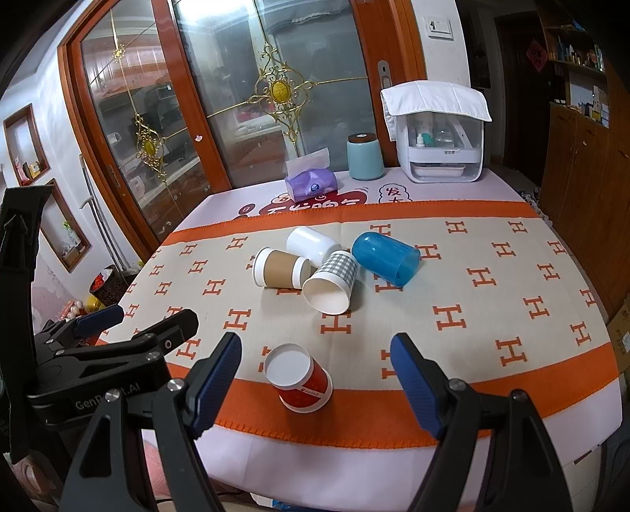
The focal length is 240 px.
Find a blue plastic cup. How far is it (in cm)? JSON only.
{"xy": [386, 256], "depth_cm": 36.6}
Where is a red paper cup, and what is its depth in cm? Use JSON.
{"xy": [302, 384], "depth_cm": 23.1}
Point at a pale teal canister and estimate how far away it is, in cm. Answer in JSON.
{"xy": [364, 148], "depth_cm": 63.3}
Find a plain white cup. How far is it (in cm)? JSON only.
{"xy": [305, 242], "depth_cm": 43.7}
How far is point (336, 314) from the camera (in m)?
0.371
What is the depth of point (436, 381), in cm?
7.8
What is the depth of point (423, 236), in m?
0.461
